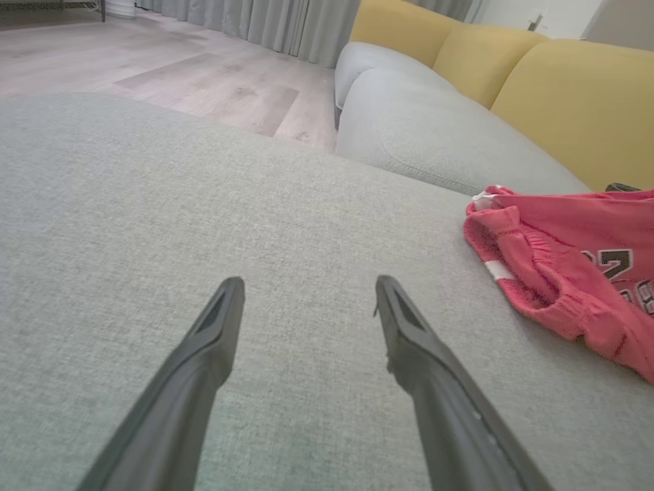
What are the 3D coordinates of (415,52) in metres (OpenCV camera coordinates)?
(0.642, -1.412, 2.513)

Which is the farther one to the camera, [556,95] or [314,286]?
[556,95]

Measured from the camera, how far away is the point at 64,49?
154.9cm

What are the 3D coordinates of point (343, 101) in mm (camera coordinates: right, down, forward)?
(77, -685, 1629)

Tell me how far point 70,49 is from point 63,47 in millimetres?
40

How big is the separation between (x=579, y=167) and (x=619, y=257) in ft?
2.914

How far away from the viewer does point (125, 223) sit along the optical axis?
18.6 centimetres

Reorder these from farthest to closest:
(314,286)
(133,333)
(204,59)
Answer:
(204,59)
(314,286)
(133,333)

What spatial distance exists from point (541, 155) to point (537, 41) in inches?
35.30

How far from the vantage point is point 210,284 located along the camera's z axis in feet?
0.554

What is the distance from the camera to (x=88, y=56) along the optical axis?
156.3 cm

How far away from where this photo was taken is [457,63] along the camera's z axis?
201.6 centimetres

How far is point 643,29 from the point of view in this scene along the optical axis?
4.046 feet

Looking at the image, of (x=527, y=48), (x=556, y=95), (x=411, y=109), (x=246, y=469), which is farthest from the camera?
(x=527, y=48)

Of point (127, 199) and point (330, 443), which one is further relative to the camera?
point (127, 199)

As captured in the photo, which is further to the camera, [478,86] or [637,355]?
[478,86]

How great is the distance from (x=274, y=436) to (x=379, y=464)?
0.141 feet

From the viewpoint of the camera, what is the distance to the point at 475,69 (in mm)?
1740

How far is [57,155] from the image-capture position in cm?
22.6

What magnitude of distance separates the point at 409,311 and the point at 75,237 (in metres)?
0.175

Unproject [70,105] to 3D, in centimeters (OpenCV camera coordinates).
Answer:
(-24.8, -13.6, 30.7)

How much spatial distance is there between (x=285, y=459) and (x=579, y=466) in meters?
0.138

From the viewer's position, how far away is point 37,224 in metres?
0.168
